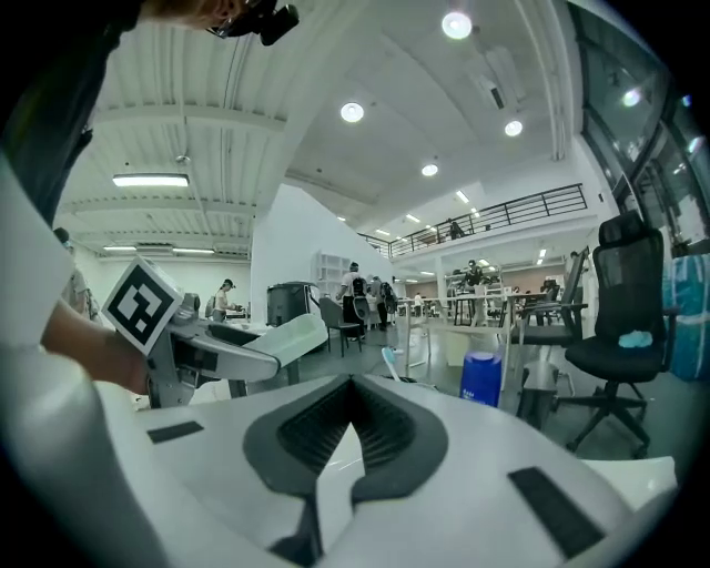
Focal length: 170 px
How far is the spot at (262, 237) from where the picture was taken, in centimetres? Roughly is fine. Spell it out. Two hundred thirty-eight centimetres
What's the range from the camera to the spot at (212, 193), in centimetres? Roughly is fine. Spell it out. One hundred ninety-two centimetres
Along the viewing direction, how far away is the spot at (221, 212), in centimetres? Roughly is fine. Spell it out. Two hundred twenty centimetres
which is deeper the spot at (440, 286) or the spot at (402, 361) The spot at (440, 286)
